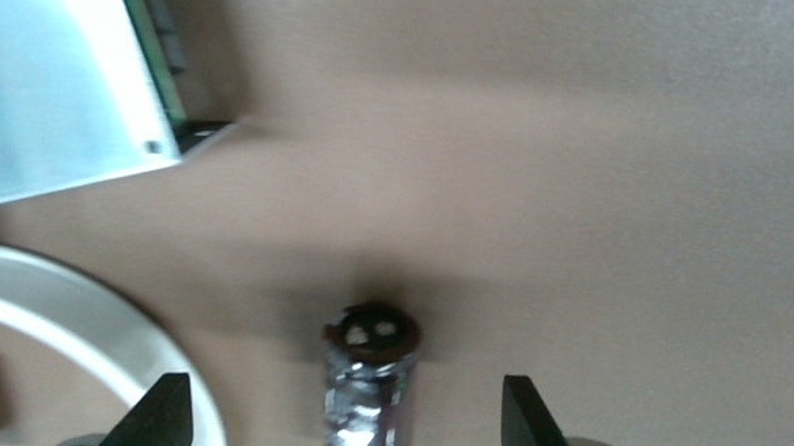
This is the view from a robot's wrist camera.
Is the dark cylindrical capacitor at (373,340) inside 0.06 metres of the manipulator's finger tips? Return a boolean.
True
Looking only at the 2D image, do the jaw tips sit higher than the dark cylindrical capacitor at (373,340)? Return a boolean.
False
